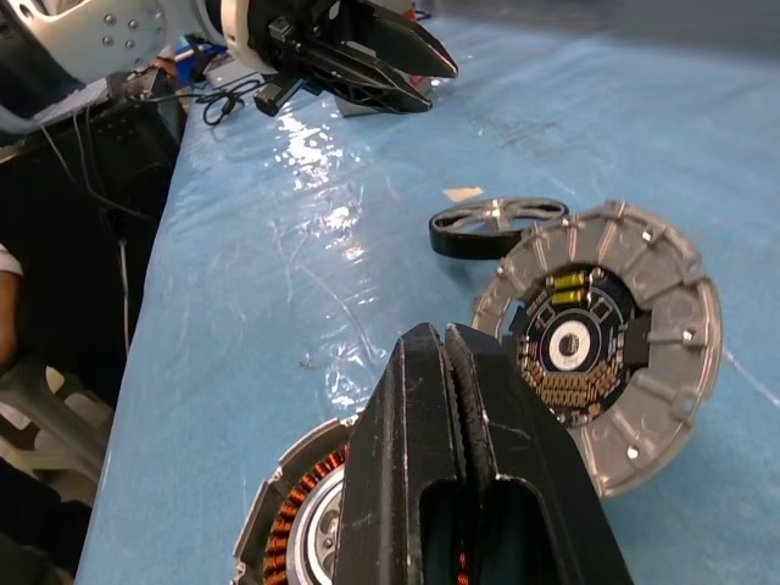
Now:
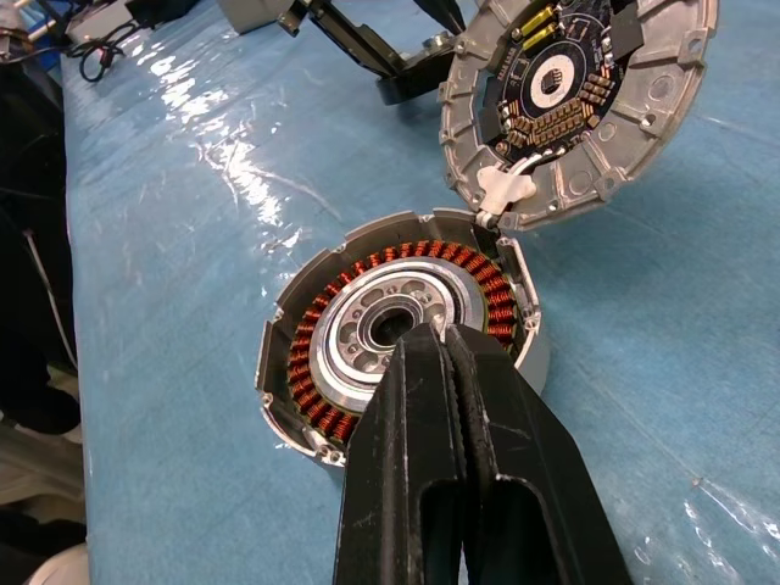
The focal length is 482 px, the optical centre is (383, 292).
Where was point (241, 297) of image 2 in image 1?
[263, 413]
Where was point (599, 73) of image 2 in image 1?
[608, 364]
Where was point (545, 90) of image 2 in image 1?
[561, 350]
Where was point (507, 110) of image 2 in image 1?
[527, 348]
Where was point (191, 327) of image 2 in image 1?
[213, 427]
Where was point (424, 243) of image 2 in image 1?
hidden
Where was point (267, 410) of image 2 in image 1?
[235, 582]
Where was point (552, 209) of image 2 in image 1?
hidden
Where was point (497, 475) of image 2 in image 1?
on the gripper
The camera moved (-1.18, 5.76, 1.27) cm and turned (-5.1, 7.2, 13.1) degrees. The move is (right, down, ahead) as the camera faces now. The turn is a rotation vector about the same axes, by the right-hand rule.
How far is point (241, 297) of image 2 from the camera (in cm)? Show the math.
Match in image 1: (263, 413)
Lens distortion: small
Without the rotation = (263, 413) rotated by (5.1, -7.2, -13.1) degrees = (227, 403)
Parallax in y = 403 - 297 = 106 px
Pixels from centre = 403 - 292 = 111 px
Depth = (focal length · move down - pixels from centre · move ahead) / parallax = (482 · 5.76 - 111 · 1.27) / 106 = (2776.32 - 140.97) / 106 = 2635.35 / 106 = 24.9 cm
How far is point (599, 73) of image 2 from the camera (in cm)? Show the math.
Match in image 1: (608, 364)
Lens distortion: small
Without the rotation = (608, 364) rotated by (5.1, -7.2, -13.1) degrees = (543, 275)
Parallax in y = 275 - 73 = 202 px
Pixels from centre = 275 - 292 = -17 px
Depth = (focal length · move down - pixels from centre · move ahead) / parallax = (482 · 5.76 - (-17) · 1.27) / 202 = (2776.32 - (-21.59)) / 202 = 2797.91 / 202 = 13.9 cm
